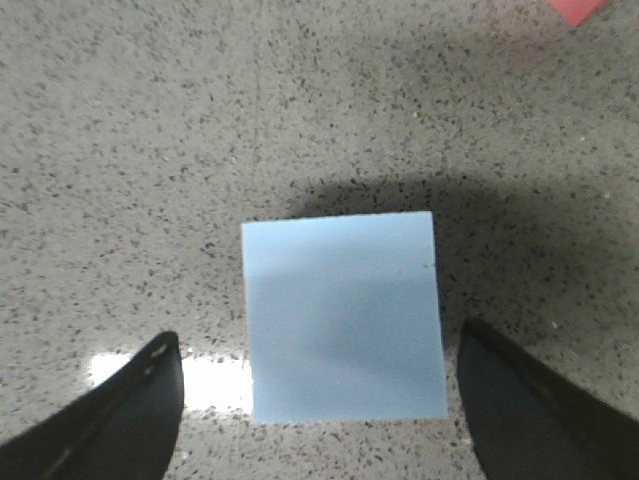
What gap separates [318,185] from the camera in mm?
214

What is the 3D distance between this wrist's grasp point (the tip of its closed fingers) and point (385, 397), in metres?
0.042

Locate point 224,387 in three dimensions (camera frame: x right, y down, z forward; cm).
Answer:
(-4.0, 6.8, 21.3)

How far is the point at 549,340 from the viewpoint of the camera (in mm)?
203

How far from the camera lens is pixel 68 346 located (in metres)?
0.218

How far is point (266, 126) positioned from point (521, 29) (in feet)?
0.382

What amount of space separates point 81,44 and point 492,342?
0.217 m

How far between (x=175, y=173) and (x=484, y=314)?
146 mm

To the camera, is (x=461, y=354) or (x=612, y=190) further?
(x=612, y=190)

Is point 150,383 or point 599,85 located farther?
point 599,85

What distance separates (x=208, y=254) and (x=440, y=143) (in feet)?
0.366

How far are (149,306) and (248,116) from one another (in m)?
0.094

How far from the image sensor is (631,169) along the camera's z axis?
8.04 inches

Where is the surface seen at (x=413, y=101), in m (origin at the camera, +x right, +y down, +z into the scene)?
(0.042, -0.055, 0.212)

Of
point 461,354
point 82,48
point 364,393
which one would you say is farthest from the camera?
point 82,48

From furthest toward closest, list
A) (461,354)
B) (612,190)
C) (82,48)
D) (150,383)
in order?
(82,48), (612,190), (461,354), (150,383)

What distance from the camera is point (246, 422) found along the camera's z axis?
0.212 m

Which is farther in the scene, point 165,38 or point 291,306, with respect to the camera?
point 165,38

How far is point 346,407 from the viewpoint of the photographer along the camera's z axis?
150 millimetres

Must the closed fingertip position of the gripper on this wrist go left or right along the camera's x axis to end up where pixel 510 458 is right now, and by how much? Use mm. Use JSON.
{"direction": "right", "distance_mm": 33}

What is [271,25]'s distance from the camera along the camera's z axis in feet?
0.718

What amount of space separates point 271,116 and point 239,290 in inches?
3.05

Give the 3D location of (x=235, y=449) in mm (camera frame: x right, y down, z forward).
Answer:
(-35, 94, 211)

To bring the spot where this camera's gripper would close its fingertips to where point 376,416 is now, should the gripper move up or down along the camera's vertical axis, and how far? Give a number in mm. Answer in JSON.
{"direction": "down", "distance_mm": 25}

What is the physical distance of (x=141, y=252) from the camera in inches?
8.59

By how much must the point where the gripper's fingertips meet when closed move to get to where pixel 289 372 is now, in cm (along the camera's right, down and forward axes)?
(-1.1, 1.2, 3.5)

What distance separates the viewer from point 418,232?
0.151 metres
